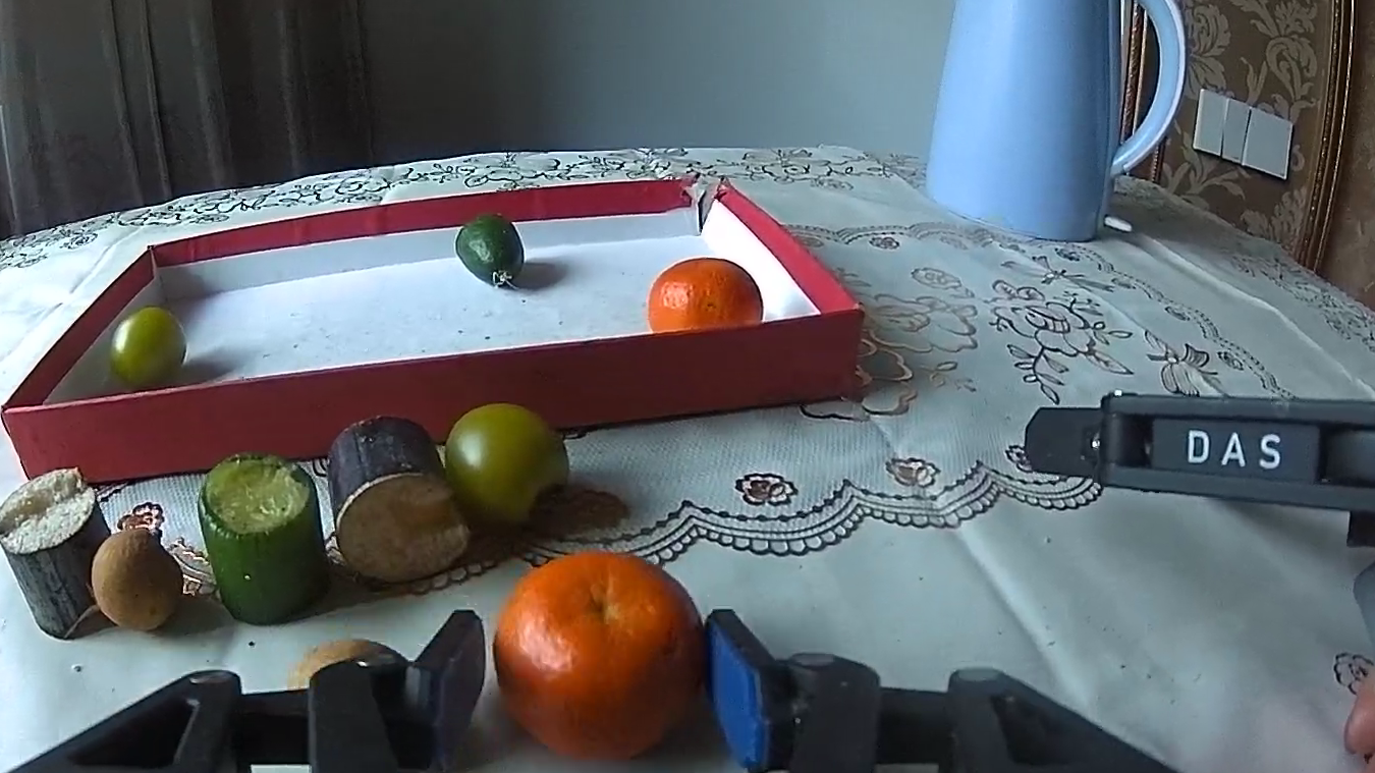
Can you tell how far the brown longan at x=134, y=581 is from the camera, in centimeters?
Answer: About 16.7 cm
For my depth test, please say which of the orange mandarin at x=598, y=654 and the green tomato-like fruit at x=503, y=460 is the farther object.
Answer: The green tomato-like fruit
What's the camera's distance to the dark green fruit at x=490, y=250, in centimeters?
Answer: About 34.7 cm
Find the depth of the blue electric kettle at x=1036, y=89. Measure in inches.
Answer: About 16.7 in
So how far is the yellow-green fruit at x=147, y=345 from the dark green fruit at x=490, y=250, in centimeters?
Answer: About 16.2 cm
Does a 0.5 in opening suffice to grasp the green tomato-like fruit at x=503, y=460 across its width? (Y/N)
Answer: N
